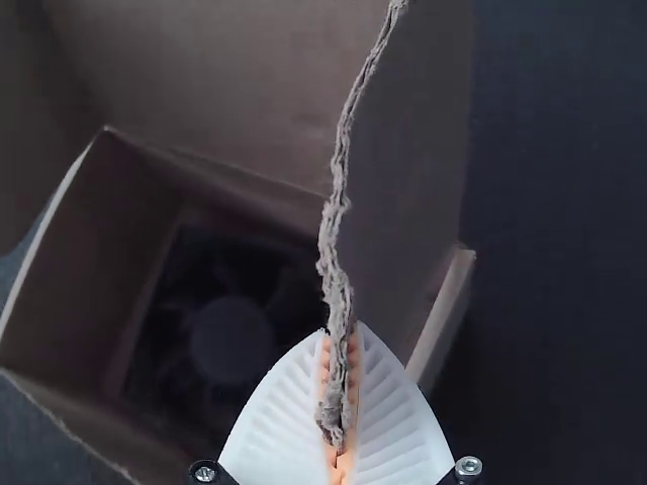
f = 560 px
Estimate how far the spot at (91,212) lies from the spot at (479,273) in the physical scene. 18.8 cm
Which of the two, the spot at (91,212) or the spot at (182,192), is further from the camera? the spot at (182,192)
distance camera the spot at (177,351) 26.9 cm
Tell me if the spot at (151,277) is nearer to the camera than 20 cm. no
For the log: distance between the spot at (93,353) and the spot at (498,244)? 21.7 cm
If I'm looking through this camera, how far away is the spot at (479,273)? 25.9 cm
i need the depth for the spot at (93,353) 27.1 cm
